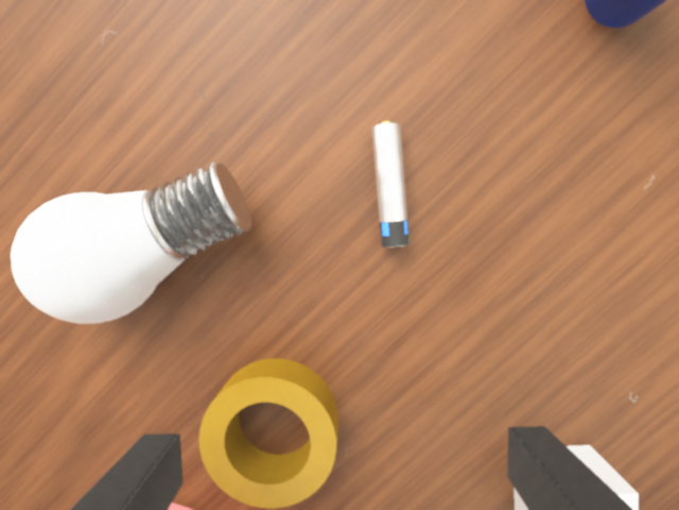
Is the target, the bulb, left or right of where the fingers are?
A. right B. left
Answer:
B
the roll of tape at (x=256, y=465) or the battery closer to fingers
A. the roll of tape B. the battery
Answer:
A
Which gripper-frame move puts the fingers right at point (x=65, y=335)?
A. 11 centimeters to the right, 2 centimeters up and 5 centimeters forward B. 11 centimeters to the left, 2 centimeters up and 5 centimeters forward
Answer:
B
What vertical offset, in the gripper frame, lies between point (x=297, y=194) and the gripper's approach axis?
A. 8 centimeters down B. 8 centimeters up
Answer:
B
